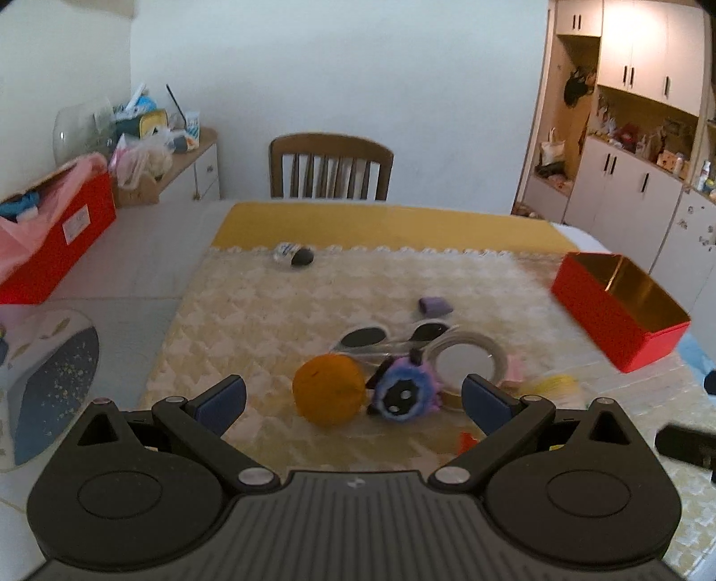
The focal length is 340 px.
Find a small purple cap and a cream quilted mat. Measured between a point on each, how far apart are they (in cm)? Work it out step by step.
Small purple cap: at (434, 306), depth ~ 35.8 cm
Cream quilted mat: at (251, 313), depth ~ 34.3 cm
Difference across the image ~ 19.7 cm
Depth difference = 35.8 - 34.3 = 1.5 cm
Straight-line distance = sqrt(difference across the image**2 + depth difference**2) = sqrt(19.7**2 + 1.5**2) = 19.8 cm
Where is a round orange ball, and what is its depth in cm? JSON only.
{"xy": [329, 389], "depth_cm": 22.6}
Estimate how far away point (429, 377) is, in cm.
23.3
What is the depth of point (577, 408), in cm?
21.5
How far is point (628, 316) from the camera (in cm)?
29.4
